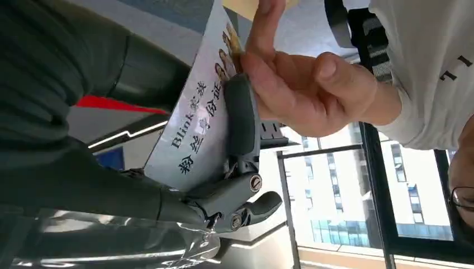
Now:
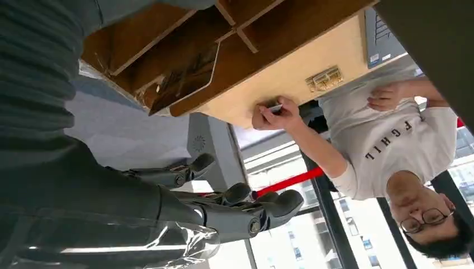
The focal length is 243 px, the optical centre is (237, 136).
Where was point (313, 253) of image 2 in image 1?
[350, 192]
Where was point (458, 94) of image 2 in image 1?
out of view
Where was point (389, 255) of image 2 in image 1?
[437, 206]
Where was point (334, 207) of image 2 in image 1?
[380, 149]
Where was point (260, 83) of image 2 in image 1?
out of view
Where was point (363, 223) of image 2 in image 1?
[413, 170]
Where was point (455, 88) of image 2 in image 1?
out of view
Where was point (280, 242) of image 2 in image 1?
[317, 178]
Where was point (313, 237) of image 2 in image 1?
[353, 177]
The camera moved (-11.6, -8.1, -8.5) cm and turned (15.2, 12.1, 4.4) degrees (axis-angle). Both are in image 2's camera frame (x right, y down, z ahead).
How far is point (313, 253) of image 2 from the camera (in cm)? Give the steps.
Match in image 1: (350, 192)
Lens distortion: small
Corrected for the turn = (350, 192) rotated by (-15.2, -12.1, -4.4) degrees = (306, 251)
Disparity in x = 306 - 313 = -7 px, too small to triangulate
Depth by eye ≈ 339.3 cm
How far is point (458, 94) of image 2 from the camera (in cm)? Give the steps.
Match in image 1: out of view, so can't triangulate
Depth by eye ≈ 19.6 cm
